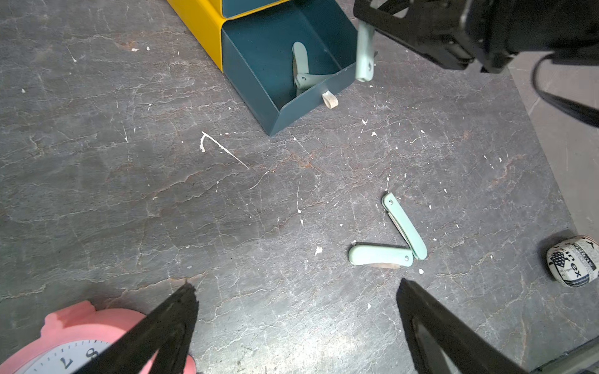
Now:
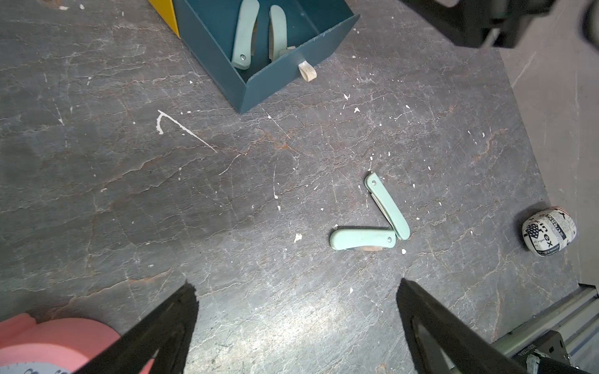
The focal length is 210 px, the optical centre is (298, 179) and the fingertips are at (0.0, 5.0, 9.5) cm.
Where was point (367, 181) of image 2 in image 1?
[384, 201]
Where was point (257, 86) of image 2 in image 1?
[288, 112]
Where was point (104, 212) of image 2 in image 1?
[154, 217]
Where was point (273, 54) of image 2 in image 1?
[297, 83]
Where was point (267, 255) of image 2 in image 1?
[290, 265]
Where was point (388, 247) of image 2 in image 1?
[405, 265]
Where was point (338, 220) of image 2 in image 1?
[356, 236]
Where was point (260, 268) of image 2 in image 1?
[283, 277]
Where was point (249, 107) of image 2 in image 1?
[277, 130]
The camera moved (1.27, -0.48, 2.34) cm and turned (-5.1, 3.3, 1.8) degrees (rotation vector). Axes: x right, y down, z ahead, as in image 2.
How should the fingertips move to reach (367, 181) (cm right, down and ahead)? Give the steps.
Same point in image 1: (384, 201)
Lens distortion: small
Without the rotation = (384, 201) rotated by (5.1, -3.3, -1.8) degrees = (370, 180)
Disparity in x = 370 − 367 = 3 px, too small to triangulate
Estimated depth ≈ 28.7 cm
Right of the camera = (x − centre x) × depth ÷ focal length = (367 − 298) × 28.7 ÷ 210 = 9.4 cm
Down from the camera = (y − centre y) × depth ÷ focal length = (181 − 179) × 28.7 ÷ 210 = 0.3 cm
From the fingertips = (right, down, depth) − fingertips = (9.4, 0.3, 28.7) − (0.0, 5.0, 9.5) = (9.4, -4.7, 19.2) cm
Between the fingers? no
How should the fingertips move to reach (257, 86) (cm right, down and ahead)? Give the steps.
Same point in image 1: (288, 112)
Lens distortion: small
Without the rotation = (288, 112) rotated by (5.1, -3.3, -1.8) degrees = (273, 91)
Disparity in x = 273 − 257 = 16 px
Pixels from centre = 273 − 298 = -25 px
Depth = (focal length × move right − pixels from centre × move ahead) ÷ disparity = (210 × 1.27 − (-25) × 2.34) ÷ 16 = (266.7 − (-58.5)) ÷ 16 = 325.2 ÷ 16 = 20.3 cm
Right of the camera ≈ -4.0 cm
Down from the camera ≈ -8.5 cm
From the fingertips = (right, down, depth) − fingertips = (-4.0, -8.5, 20.3) − (0.0, 5.0, 9.5) = (-4.0, -13.5, 10.8) cm
Between the fingers? no
